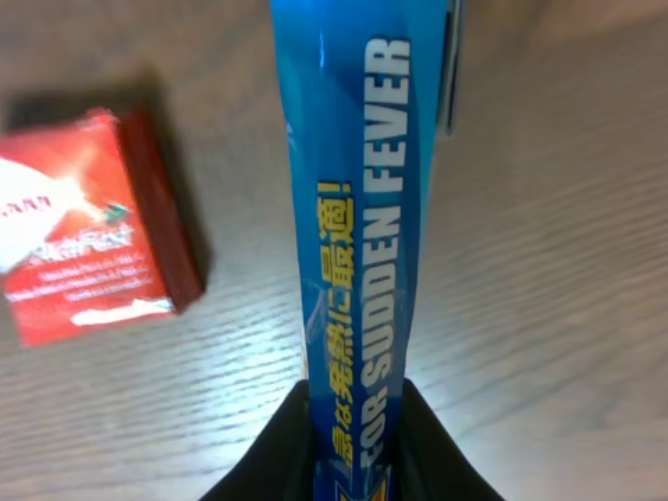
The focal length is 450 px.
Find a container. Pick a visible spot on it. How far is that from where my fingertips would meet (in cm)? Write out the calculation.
Where the fingertips would meet: at (352, 414), depth ≈ 9.5 cm
Container: at (71, 227), depth ≈ 17.0 cm
Ahead = object depth - fingertip depth = 17.0 - 9.5 = 7.5 cm
Right of the fingertips ≈ -10.7 cm
Down from the fingertips ≈ -4.3 cm
Total distance = sqrt(ahead^2 + right^2 + down^2) = sqrt(7.5^2 + (-10.7)^2 + (-4.3)^2) = 13.8 cm
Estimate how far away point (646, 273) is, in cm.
19.9
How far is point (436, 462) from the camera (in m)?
0.06
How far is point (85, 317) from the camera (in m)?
0.18
